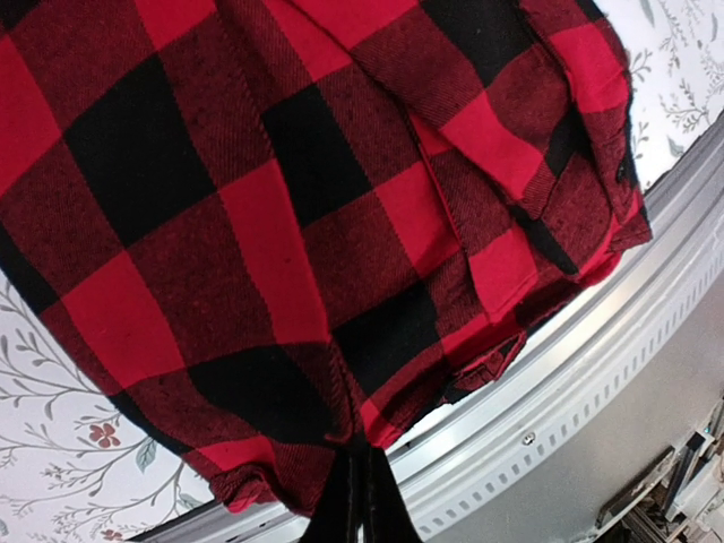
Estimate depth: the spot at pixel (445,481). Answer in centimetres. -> 20.9 cm
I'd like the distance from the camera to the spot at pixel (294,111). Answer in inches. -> 4.4 in
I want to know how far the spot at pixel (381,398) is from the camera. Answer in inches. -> 6.2 in
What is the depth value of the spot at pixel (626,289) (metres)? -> 0.201 m
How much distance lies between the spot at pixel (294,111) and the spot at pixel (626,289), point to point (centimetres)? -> 21.7 cm
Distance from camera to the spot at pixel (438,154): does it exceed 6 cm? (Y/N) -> Y
